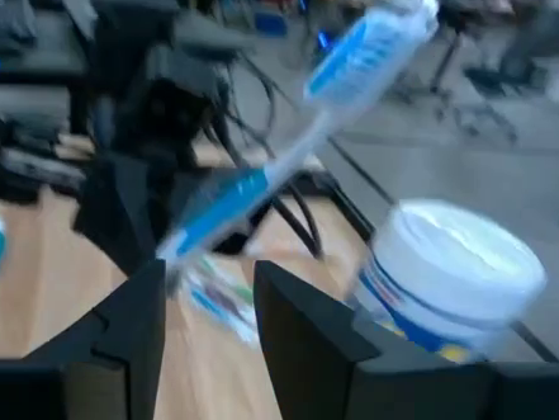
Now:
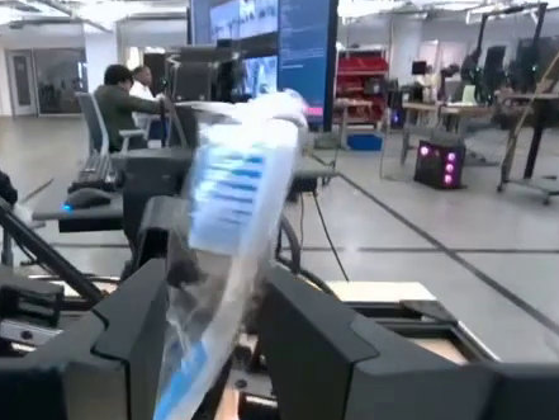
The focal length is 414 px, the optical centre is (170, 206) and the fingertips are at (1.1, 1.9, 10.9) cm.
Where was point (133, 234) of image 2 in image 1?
[118, 84]
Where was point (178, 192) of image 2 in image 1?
[169, 43]
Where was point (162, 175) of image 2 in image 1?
[152, 24]
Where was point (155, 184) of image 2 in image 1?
[143, 32]
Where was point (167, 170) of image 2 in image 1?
[155, 19]
